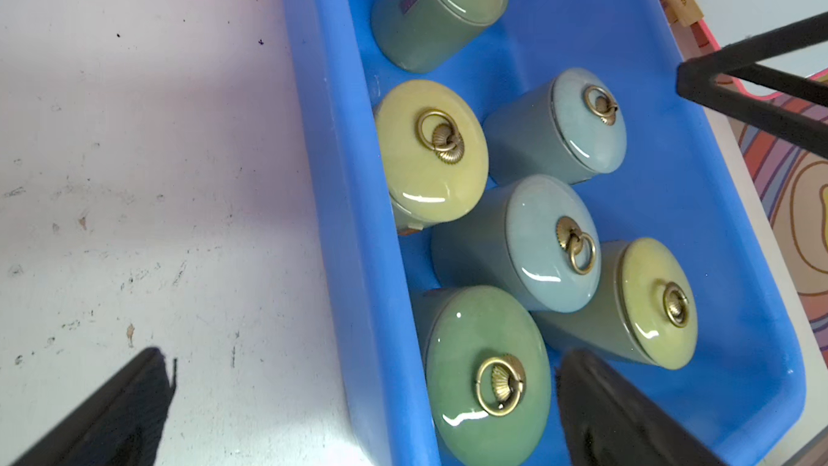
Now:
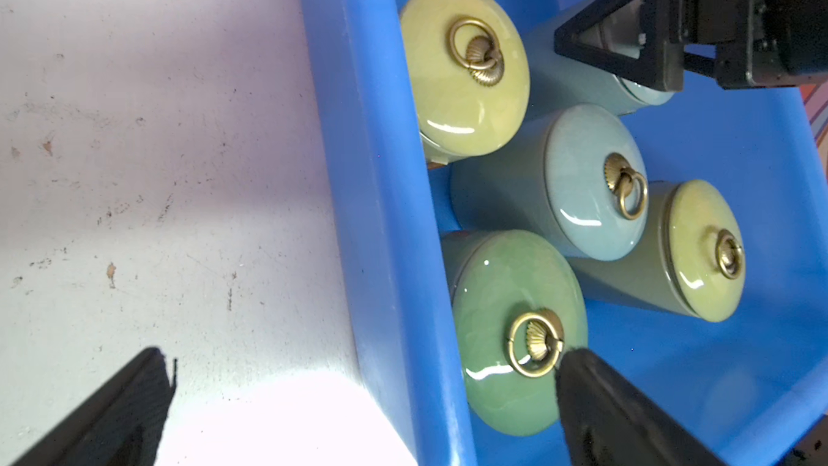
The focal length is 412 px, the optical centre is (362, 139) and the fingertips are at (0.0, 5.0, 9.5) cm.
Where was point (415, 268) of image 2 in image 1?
[389, 315]
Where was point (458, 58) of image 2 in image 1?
[425, 142]
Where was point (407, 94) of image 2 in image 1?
[382, 175]
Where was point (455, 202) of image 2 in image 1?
[435, 263]
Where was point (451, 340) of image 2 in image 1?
[419, 376]
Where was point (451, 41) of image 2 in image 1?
[419, 128]
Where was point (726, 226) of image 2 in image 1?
[674, 279]
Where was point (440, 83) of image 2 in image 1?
[411, 162]
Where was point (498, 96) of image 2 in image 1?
[460, 171]
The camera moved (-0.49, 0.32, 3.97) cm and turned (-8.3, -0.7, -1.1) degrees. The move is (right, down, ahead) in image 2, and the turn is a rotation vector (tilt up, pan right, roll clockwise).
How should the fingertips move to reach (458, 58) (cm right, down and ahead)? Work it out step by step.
In image 1: (425, 142)
Lens distortion: small
With the camera's turn undone = (425, 142) rotated by (8.3, 0.7, 1.1) degrees = (431, 83)
Disparity in x = 431 - 458 = -27 px
Pixels from centre = 431 - 362 = 69 px
Depth = (focal length * move right - pixels from centre * move ahead) / disparity = (412 * (-0.49) - 69 * 3.97) / (-27) = (-201.88 - 273.93) / (-27) = -475.81 / (-27) = 17.6 cm
Right of the camera: about 4.1 cm
Down from the camera: about -3.2 cm
Offset = (right, down, depth) - fingertips = (4.1, -3.2, 17.6) - (0.0, 5.0, 9.5) = (4.1, -8.2, 8.1) cm
Between the fingers? no
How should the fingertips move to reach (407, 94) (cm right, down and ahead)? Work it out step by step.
In image 1: (382, 175)
Lens distortion: small, but non-square pixels can throw off triangulation
Estimated depth: about 14.8 cm
Right of the camera = (x - centre x) * depth / focal length = (407 - 362) * 14.8 / 412 = 1.6 cm
Down from the camera = (y - centre y) * depth / focal length = (94 - 139) * 14.8 / 412 = -1.6 cm
Offset = (right, down, depth) - fingertips = (1.6, -1.6, 14.8) - (0.0, 5.0, 9.5) = (1.6, -6.6, 5.3) cm
Between the fingers? no
